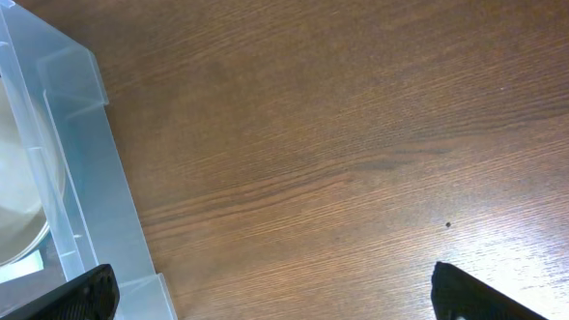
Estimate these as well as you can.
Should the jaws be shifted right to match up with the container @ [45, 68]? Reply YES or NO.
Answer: NO.
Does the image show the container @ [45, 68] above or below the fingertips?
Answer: Above.
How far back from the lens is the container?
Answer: About 36.1cm.
